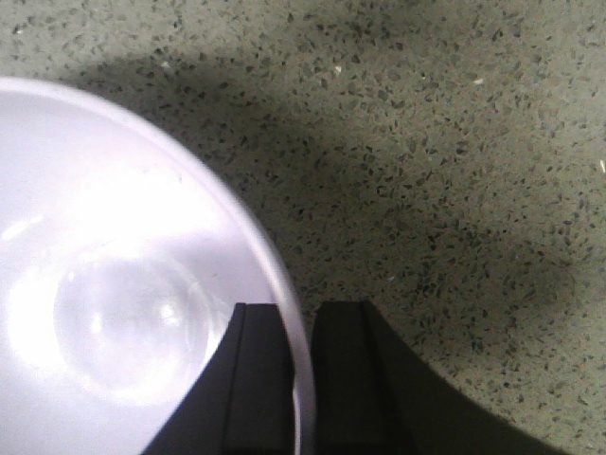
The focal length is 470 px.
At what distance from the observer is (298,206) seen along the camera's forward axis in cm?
15.8

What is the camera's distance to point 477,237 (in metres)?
0.16

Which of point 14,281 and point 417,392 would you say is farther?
point 14,281

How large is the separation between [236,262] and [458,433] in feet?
0.28

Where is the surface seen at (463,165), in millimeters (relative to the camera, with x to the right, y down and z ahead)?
(53, -16, 158)

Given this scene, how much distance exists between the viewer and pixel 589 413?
0.17 metres

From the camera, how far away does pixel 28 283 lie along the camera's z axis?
0.509 feet

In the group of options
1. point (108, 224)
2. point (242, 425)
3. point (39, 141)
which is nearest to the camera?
point (242, 425)

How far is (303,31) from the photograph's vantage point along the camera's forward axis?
0.499 feet

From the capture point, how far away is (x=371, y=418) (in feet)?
0.26

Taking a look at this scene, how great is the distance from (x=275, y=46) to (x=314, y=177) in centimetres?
4.4

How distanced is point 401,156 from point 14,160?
0.380ft

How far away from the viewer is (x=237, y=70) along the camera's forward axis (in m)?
0.15

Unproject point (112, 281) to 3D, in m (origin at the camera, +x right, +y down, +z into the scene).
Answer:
(-0.064, 0.023, 0.157)

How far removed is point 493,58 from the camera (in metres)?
0.15

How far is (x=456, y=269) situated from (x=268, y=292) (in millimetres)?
68

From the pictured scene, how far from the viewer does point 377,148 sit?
0.16m

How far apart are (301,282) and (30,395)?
0.10 metres

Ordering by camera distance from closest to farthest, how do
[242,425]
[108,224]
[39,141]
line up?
[242,425]
[39,141]
[108,224]

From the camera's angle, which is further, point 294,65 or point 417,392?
point 294,65

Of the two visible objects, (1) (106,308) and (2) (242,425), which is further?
(1) (106,308)

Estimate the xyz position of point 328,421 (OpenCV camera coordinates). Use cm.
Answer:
(0.4, 3.5, 7.9)

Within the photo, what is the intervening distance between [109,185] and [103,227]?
0.02m
